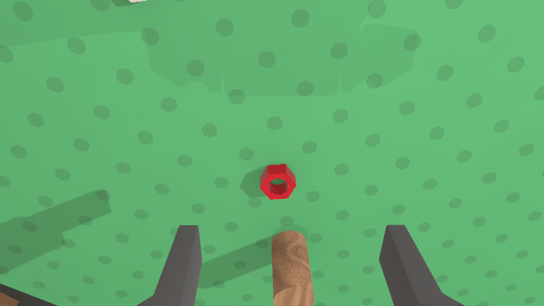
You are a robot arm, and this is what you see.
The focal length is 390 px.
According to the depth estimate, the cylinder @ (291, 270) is 10 inches from the camera.
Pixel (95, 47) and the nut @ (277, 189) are 5 inches apart.
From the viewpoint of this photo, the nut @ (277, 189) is 10 inches away.
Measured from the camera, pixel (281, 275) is 9 inches away.
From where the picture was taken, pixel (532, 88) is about 9 inches away.
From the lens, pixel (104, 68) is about 8 inches away.
